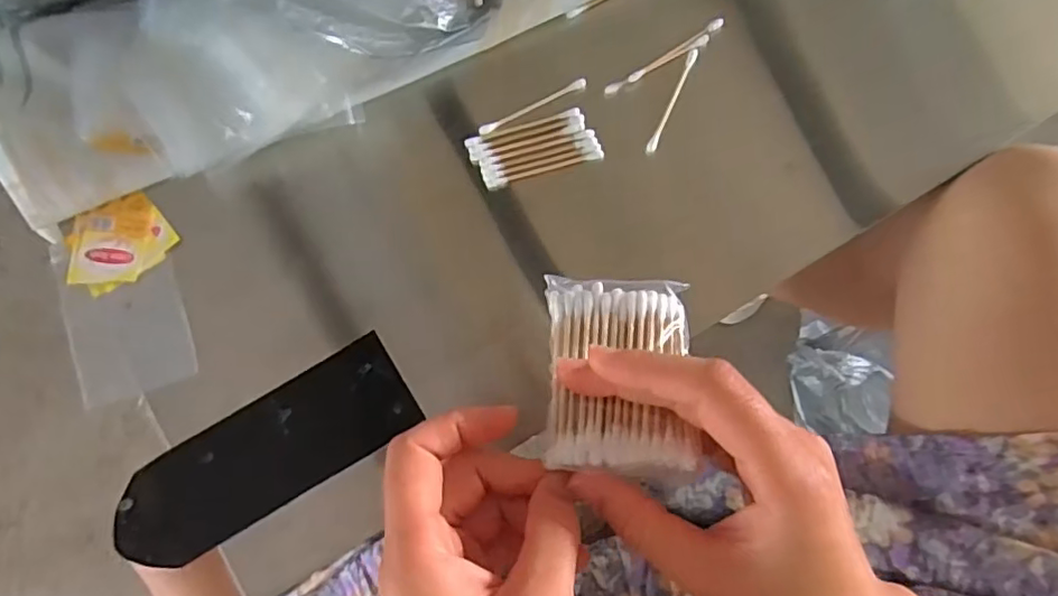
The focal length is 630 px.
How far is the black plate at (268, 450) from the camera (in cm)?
35.9
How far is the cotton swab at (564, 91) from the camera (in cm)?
38.1
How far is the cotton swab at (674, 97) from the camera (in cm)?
38.2
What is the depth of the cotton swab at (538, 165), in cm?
37.9
